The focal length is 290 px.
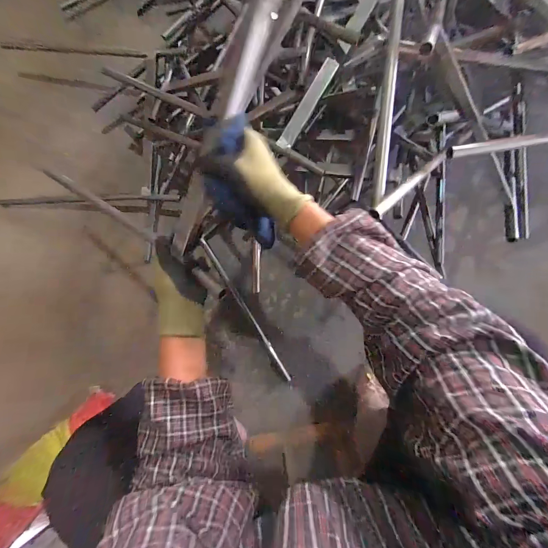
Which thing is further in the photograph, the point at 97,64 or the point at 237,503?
the point at 97,64

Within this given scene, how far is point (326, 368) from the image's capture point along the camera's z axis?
831mm

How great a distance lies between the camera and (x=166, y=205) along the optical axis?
82.8cm

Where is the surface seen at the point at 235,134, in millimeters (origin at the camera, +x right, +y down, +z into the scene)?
(-49, -170, 341)

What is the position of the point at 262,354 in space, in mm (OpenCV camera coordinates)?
(-38, 227, 820)

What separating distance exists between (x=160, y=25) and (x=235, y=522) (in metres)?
1.28

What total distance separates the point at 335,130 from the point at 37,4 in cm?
161.4

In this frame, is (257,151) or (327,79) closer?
(257,151)

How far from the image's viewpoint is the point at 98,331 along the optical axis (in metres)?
1.24

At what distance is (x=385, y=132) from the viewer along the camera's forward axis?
457 millimetres

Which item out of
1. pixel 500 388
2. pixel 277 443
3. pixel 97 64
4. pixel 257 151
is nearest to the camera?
pixel 500 388

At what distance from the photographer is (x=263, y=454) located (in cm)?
75.4

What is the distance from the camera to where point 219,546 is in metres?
0.26

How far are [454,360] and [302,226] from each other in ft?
0.65

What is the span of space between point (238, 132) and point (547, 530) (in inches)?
15.57

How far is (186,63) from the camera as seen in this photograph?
78.8 centimetres

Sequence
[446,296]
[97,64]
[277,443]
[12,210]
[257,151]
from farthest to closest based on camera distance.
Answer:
1. [97,64]
2. [12,210]
3. [277,443]
4. [257,151]
5. [446,296]

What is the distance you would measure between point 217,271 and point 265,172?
55.4cm

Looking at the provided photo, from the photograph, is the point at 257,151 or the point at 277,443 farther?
the point at 277,443

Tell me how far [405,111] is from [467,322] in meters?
0.68

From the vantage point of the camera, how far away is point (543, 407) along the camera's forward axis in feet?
0.69

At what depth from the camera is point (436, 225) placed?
754 mm

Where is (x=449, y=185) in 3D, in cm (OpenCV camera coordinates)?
(51.0, -26.0, 86.7)
